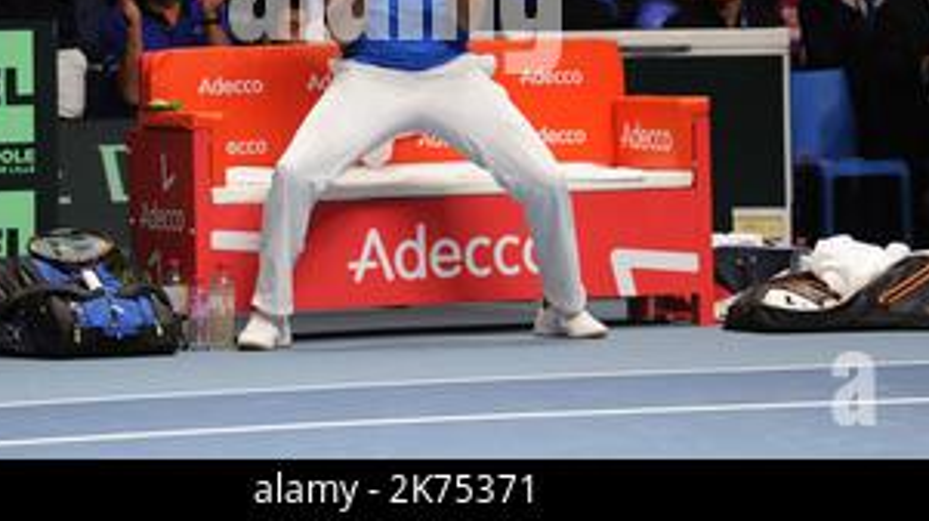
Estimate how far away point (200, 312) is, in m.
11.44
